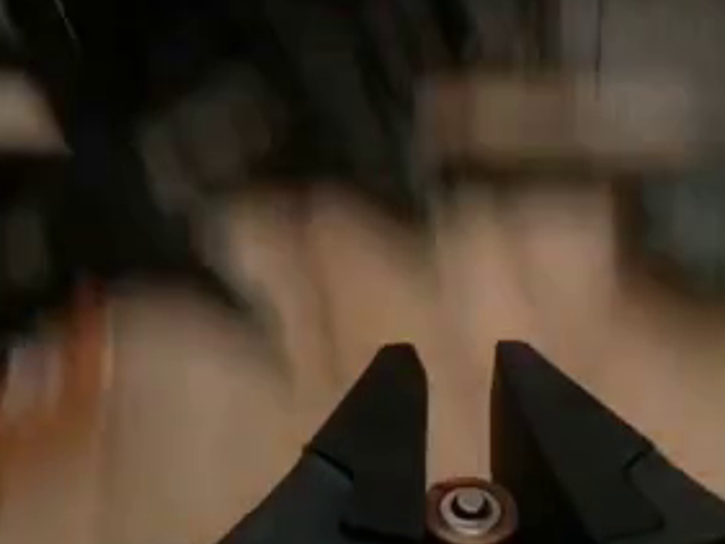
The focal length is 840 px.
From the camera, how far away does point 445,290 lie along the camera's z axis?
0.591 m

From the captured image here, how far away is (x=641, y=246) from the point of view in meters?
0.632

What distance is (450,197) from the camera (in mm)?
692

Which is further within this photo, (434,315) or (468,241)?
(468,241)

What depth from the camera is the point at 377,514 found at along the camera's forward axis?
0.065 m

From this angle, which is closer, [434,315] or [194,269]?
[194,269]

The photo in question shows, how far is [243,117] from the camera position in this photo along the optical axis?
0.257m

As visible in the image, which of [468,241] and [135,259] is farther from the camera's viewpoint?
[468,241]

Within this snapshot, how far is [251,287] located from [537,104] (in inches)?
15.96

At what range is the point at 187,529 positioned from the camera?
0.416 metres

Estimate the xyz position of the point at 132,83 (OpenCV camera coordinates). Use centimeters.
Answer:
(-6.8, -5.6, 24.9)

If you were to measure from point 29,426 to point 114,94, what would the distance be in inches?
10.45

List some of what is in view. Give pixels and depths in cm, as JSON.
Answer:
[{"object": "battery", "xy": [463, 527], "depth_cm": 8.6}]

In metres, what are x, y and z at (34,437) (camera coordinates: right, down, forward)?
(-0.174, 0.088, 0.450)

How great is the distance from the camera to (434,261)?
0.615m

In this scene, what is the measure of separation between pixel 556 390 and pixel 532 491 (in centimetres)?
1.5

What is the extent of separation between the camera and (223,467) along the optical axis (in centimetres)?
44.9

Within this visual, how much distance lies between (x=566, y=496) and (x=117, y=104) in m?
0.213
